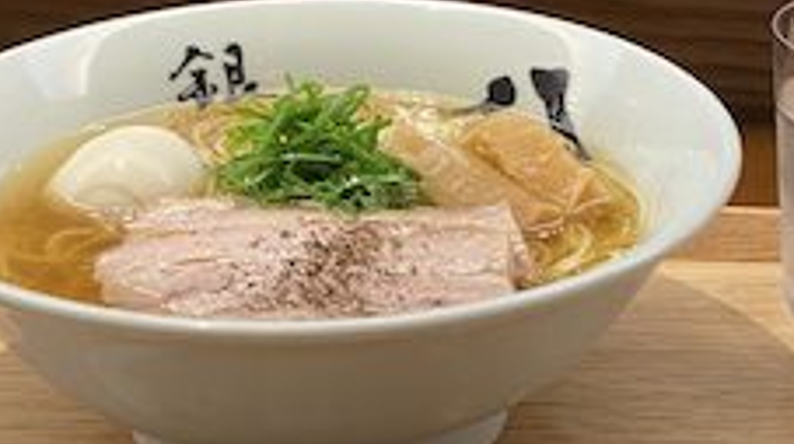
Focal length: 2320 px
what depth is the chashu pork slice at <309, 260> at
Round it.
About 0.58 m.
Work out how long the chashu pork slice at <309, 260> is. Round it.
About 0.11 m.
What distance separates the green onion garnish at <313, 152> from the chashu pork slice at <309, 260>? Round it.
About 0.07 m.
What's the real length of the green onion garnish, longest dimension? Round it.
About 0.05 m.
